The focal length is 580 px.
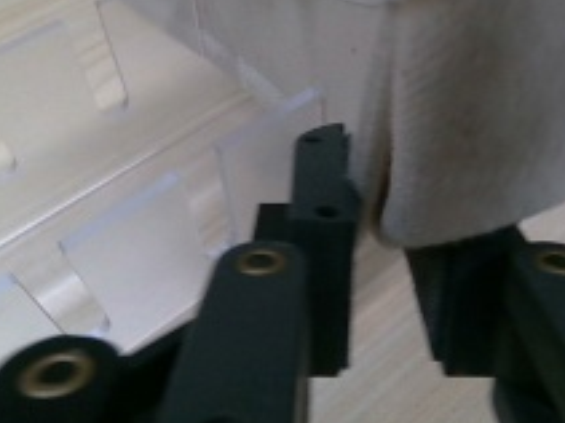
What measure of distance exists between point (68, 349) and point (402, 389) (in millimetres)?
126

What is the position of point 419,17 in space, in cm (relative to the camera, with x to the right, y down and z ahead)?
(1.6, -2.3, 6.6)

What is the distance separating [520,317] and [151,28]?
14.4 cm

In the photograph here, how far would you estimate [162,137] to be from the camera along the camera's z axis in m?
0.214

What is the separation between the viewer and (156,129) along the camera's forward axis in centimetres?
21.1

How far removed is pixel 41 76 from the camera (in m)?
0.169

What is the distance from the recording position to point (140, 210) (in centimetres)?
13.0

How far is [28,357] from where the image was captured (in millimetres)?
65

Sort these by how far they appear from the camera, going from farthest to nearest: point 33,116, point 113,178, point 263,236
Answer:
point 113,178 > point 33,116 > point 263,236

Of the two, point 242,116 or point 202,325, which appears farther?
point 242,116

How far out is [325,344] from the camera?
0.087m

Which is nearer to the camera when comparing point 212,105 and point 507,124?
point 507,124

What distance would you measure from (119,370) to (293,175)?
4.3 cm

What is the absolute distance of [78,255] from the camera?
0.401 feet

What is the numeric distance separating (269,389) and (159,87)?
158 mm

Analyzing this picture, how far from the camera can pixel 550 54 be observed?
66 mm

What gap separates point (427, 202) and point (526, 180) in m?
0.014

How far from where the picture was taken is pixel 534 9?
0.063 meters

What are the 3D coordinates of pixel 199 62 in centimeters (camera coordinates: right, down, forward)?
(-2.8, -5.1, 20.0)

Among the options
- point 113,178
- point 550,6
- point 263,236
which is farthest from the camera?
point 113,178

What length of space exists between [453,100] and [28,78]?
136 mm

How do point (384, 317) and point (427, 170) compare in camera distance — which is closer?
point (427, 170)

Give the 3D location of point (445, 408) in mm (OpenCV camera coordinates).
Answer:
(48, 57, 168)
